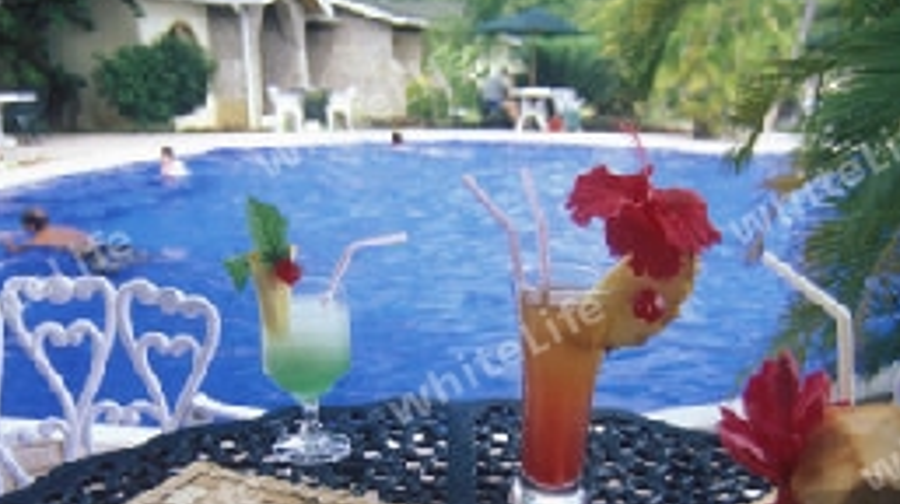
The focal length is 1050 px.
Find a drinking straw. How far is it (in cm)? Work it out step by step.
Pixel: (835, 313)
Edge pixels: (772, 253), (852, 397)
Size in pixels = √((852 - 772)² + (397 - 253)²) = 165 px
Actual size ≈ 8.6 cm
Depth = focal length × actual size / size in pixels = 1050 × 8.6 / 165 = 54.7 cm
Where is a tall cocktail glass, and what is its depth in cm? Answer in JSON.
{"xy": [558, 393], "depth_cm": 80.3}
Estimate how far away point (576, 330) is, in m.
0.77
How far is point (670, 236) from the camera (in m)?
0.67
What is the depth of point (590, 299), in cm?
75.1
